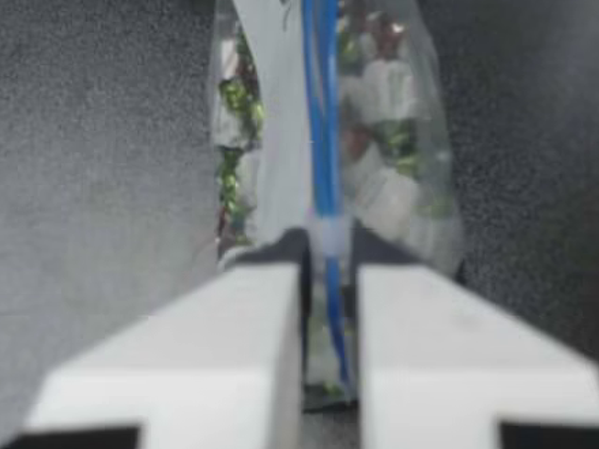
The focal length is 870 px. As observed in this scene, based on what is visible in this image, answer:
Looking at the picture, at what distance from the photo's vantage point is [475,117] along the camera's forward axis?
1.050 ft

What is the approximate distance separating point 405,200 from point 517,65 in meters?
0.089

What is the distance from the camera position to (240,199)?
0.289m

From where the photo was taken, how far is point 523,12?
33.4 centimetres

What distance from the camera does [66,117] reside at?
325 millimetres

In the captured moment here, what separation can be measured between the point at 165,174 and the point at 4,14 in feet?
0.313

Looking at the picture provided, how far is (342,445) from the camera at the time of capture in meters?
0.283

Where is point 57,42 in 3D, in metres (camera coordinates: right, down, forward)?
(-0.093, -0.070, 0.335)

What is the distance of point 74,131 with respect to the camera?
1.059ft

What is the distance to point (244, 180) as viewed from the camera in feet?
0.955

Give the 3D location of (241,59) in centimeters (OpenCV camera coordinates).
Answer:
(-2.0, -5.7, 29.8)

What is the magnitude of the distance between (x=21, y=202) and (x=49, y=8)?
0.081 meters

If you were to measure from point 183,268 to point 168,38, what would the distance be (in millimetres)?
93

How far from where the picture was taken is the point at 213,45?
32.7 centimetres

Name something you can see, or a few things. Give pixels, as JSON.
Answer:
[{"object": "slider", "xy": [327, 241]}]
